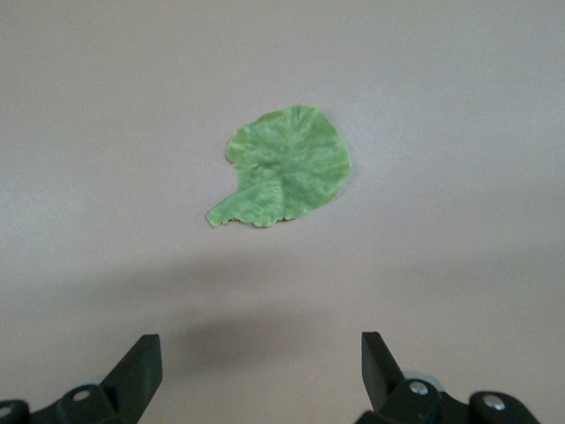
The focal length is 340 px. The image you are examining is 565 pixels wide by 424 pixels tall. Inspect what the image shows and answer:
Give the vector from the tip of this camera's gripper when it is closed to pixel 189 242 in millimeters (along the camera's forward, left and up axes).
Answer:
(165, 81, 32)

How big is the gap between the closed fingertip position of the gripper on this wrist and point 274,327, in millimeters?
178

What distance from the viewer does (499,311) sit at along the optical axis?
34.3cm

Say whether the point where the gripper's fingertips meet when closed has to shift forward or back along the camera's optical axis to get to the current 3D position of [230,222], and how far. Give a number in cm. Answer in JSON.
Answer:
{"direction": "forward", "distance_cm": 16.7}

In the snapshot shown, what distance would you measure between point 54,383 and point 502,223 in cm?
46.7

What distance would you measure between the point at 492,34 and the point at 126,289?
43.9 centimetres

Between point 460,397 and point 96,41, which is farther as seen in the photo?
point 460,397

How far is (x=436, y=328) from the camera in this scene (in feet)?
1.12

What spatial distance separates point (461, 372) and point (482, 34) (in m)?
0.34

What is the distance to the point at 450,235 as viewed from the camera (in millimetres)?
340

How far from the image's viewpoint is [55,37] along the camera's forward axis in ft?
1.05

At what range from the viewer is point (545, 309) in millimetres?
345

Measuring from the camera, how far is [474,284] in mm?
342

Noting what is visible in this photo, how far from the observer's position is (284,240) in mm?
333

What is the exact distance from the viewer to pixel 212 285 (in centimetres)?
33.1

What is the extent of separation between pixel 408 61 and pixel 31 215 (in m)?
0.39

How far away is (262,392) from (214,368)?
53mm

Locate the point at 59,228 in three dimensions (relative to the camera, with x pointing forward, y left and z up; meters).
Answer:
(0.324, 0.215, -0.014)

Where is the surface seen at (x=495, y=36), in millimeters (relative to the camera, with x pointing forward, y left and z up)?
(338, -211, 177)

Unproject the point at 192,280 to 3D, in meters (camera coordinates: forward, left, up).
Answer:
(0.330, 0.089, -0.065)

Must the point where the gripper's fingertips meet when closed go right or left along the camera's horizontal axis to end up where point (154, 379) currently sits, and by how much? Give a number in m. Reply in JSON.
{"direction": "left", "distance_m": 0.044}

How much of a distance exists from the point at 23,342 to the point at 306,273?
0.28 m

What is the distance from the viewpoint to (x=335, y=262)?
336 mm
